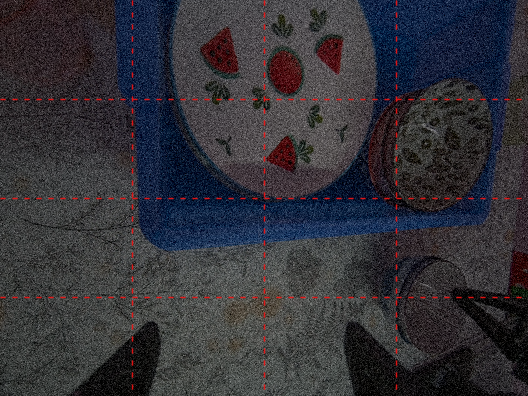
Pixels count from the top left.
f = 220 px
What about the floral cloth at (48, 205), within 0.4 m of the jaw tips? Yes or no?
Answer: Yes.
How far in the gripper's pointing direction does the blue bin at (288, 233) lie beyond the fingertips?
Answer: Roughly 0.075 m.
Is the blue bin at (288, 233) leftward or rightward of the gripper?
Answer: Right.
